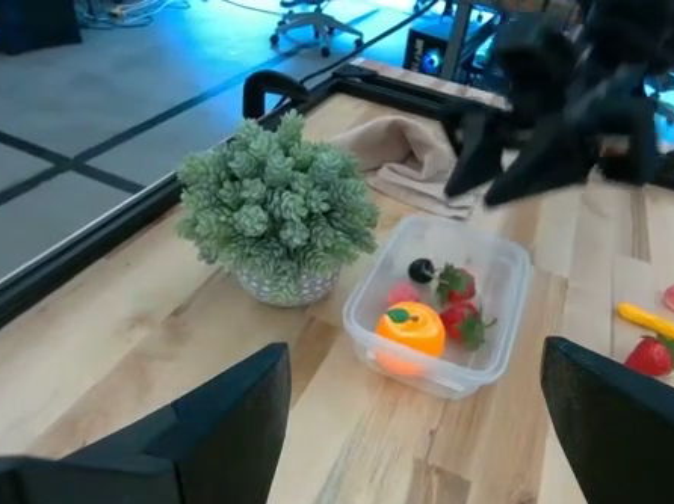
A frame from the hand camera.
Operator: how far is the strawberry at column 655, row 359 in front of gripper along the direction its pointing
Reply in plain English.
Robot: Close to 25.9 centimetres.
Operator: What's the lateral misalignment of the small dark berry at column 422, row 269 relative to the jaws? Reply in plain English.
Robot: Just about 3.8 centimetres to the right.
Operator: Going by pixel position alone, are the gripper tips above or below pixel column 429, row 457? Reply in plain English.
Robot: In the shot, the gripper tips are above pixel column 429, row 457.
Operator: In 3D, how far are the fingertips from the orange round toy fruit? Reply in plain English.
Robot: Distance is 25.4 centimetres.
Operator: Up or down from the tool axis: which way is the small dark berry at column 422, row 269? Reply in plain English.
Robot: In the gripper's own frame, the vertical direction toward the small dark berry at column 422, row 269 is down.
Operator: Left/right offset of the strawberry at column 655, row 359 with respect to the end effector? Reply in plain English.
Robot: 22.5 centimetres to the right to line up with the strawberry at column 655, row 359.
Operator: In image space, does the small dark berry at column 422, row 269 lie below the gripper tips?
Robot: No.
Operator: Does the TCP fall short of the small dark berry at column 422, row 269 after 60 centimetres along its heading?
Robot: No
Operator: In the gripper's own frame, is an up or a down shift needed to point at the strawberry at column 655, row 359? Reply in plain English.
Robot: In the end effector's frame, pointing straight at the strawberry at column 655, row 359 requires the gripper to move down.
